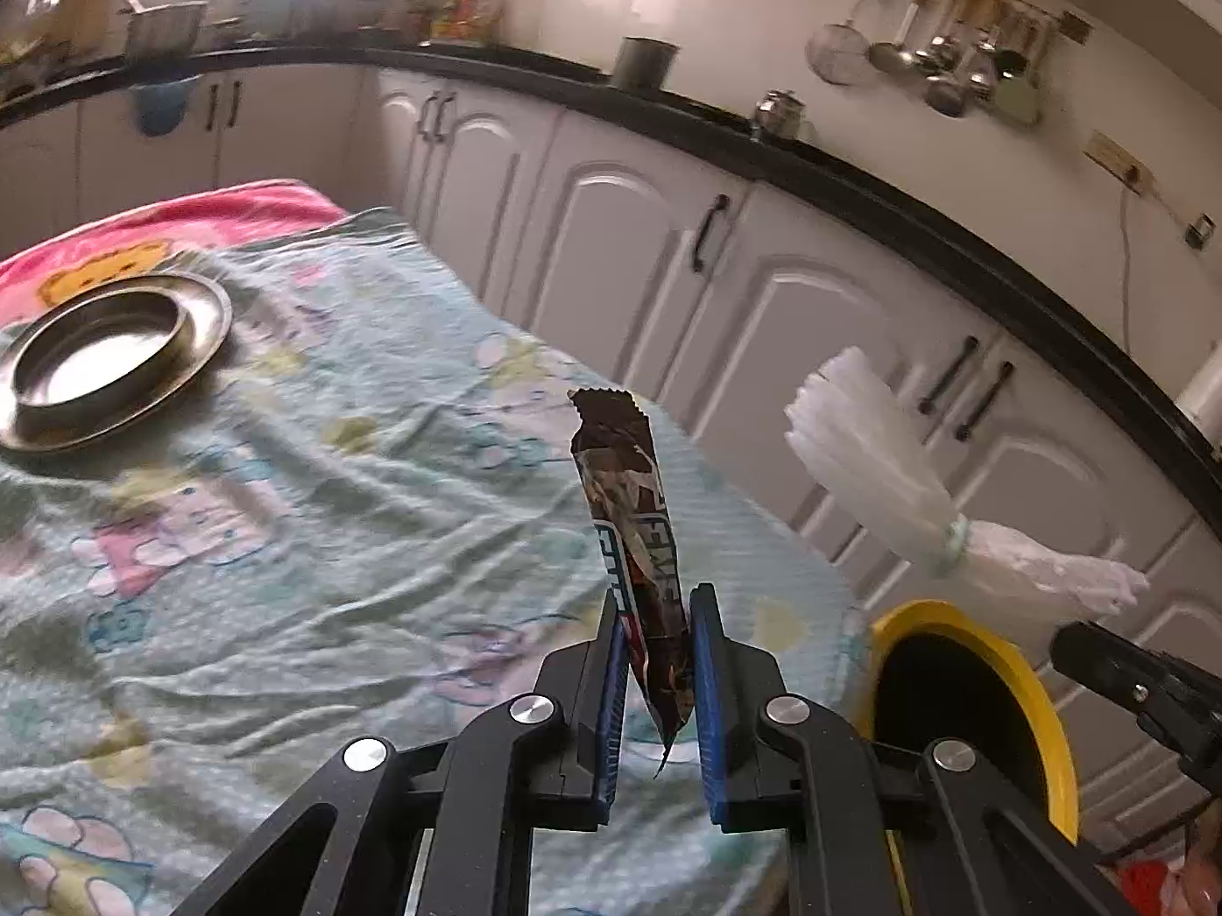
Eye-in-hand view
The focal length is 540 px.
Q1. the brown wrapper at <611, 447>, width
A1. 1.4 cm

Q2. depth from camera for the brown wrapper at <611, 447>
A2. 10.9 cm

